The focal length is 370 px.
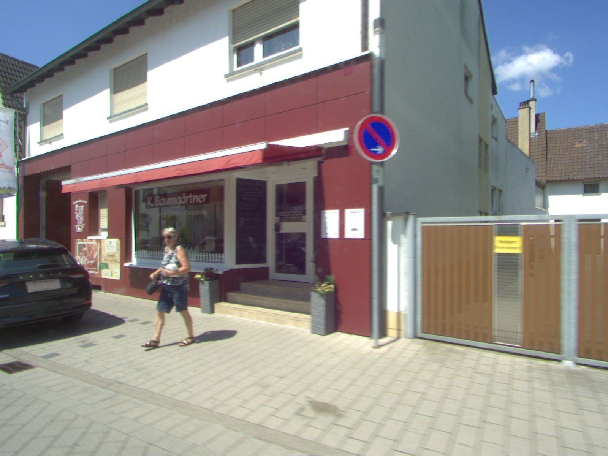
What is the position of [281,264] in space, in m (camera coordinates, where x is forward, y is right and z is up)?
(9.42, -0.57, -0.88)

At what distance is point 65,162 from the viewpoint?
37.6ft

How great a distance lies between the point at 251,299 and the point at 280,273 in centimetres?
154

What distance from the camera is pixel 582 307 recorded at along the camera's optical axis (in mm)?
4191

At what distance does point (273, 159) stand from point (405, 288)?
122 inches

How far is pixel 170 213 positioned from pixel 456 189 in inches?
293

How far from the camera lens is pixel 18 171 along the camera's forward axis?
14.1m

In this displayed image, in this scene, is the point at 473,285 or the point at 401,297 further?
the point at 401,297

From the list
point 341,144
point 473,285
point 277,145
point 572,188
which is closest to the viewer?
point 473,285

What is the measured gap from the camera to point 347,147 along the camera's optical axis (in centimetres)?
521

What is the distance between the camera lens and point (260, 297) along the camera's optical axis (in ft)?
22.3

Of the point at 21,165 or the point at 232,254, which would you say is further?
the point at 21,165

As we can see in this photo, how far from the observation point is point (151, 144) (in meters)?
8.78

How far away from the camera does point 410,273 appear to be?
5280 mm

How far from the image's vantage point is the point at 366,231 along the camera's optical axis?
5388mm

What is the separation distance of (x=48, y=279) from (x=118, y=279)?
13.0 ft

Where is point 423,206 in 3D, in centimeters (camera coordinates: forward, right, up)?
(729, 235, 40)

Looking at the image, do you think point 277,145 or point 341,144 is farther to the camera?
point 277,145

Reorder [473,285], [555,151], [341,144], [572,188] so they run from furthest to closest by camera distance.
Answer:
[555,151]
[572,188]
[341,144]
[473,285]

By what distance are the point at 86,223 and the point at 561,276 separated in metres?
11.1

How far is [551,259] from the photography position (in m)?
4.39

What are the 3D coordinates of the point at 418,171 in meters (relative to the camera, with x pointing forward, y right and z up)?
(7.02, 2.16, 1.01)

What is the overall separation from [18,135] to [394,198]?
1543cm
